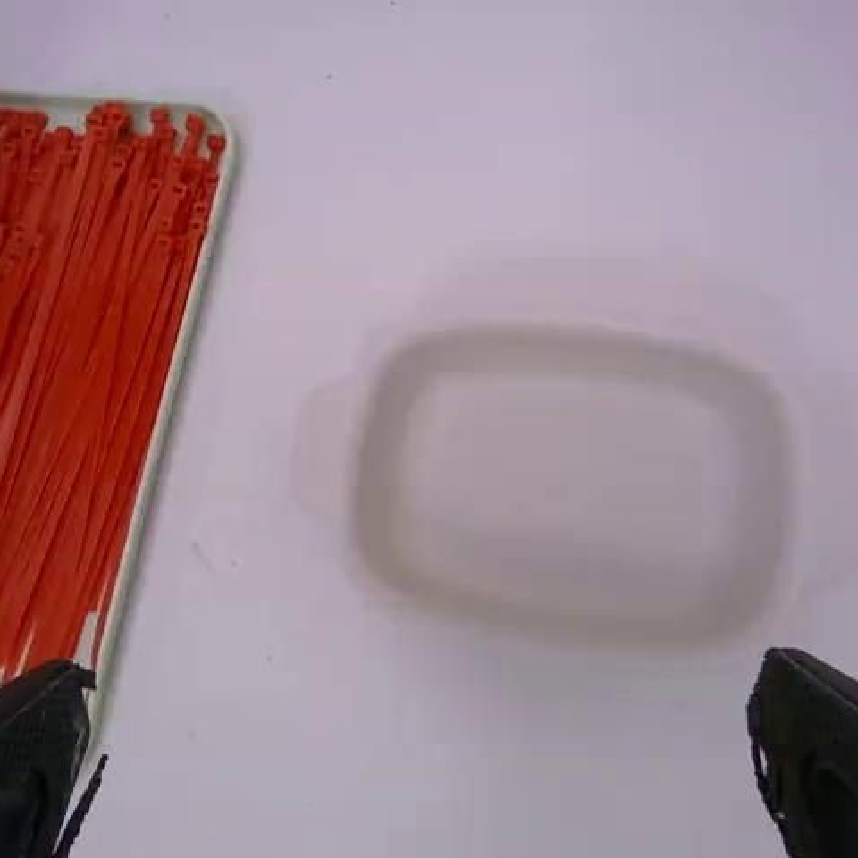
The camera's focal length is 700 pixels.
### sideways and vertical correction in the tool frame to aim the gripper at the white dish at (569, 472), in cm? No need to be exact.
Right: 7 centimetres; down: 9 centimetres.

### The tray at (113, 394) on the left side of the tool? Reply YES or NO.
YES.

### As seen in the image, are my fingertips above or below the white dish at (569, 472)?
Below.

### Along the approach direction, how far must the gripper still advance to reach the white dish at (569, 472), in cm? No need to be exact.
Roughly 22 centimetres.

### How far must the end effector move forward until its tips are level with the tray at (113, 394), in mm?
Roughly 269 millimetres.

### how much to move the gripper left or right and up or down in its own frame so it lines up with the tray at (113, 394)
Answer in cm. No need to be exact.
Left: 16 centimetres; down: 7 centimetres.

